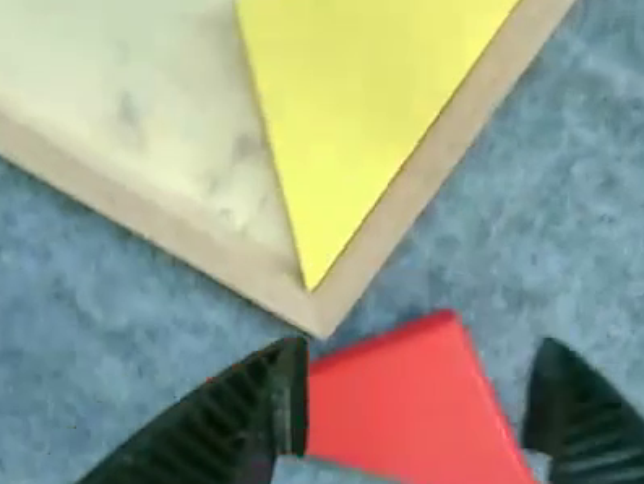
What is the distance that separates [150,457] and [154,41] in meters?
0.103

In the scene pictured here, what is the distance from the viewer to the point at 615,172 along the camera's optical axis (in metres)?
0.169

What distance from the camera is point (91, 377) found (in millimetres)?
193

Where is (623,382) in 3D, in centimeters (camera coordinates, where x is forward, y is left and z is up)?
(18.6, -7.8, -3.6)

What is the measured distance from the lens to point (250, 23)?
0.514 feet

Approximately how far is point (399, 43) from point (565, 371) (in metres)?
0.080

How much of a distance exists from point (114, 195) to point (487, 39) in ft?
0.297

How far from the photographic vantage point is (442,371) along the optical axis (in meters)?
0.178

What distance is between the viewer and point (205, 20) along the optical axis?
0.163 m

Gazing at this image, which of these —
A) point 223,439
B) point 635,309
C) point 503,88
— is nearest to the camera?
point 223,439

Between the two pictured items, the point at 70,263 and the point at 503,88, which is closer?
the point at 503,88

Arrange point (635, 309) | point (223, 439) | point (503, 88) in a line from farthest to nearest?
point (635, 309) > point (503, 88) > point (223, 439)

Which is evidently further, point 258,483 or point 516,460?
point 516,460

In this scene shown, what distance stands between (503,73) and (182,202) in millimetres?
79

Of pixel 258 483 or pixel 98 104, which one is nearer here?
pixel 258 483

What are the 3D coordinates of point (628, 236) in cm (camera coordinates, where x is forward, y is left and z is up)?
(17.4, -7.4, 0.1)

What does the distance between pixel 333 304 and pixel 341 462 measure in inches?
1.69

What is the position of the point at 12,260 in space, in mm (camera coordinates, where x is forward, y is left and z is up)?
(183, 76, -4)

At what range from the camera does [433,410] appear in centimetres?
18.1

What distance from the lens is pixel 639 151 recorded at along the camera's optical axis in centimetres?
16.7

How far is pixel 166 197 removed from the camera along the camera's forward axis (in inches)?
6.76

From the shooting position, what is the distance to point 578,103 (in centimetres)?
16.4

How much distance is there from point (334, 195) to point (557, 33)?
0.202 ft
